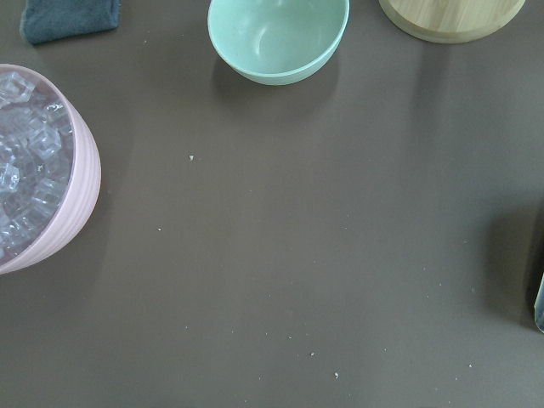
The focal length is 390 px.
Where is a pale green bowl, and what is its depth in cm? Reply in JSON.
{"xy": [276, 42], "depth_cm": 41.2}
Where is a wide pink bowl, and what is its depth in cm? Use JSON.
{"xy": [72, 214], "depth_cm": 34.3}
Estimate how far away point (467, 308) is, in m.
0.343
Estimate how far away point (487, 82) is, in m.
0.379
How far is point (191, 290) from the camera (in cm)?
38.8
